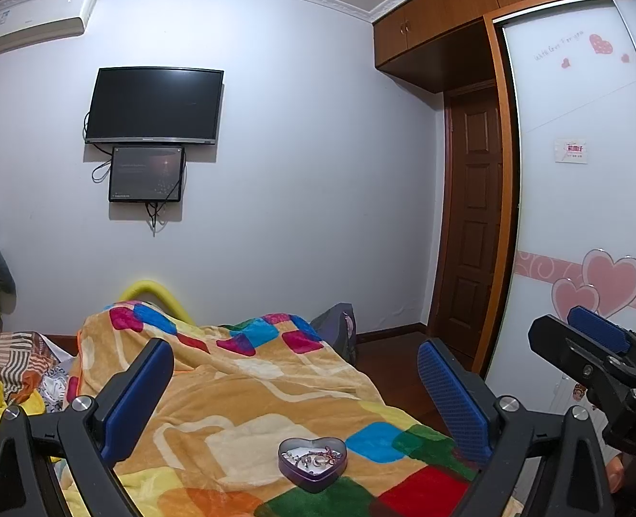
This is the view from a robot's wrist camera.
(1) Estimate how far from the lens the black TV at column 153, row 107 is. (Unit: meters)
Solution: It's roughly 1.20 m from the lens.
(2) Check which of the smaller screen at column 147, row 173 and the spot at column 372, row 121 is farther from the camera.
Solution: The farther one is the spot at column 372, row 121.
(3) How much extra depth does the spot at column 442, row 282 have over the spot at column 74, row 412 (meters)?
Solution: 2.17 m.
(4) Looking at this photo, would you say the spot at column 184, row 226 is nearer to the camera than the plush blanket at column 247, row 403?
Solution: No
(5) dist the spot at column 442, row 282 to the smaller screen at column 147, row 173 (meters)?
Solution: I'd say 2.18 m.
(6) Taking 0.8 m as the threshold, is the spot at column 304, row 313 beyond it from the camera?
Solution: Yes
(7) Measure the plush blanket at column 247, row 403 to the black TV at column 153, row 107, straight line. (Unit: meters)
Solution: 1.46 m
